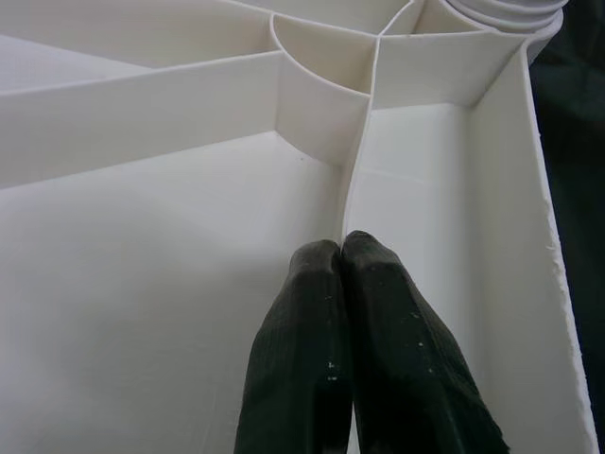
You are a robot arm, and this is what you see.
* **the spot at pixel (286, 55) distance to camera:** 14.0 cm
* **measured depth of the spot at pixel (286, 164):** 15.8 cm
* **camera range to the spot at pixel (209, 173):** 15.0 cm
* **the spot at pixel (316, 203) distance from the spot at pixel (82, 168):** 8.9 cm
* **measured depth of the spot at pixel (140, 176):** 14.6 cm
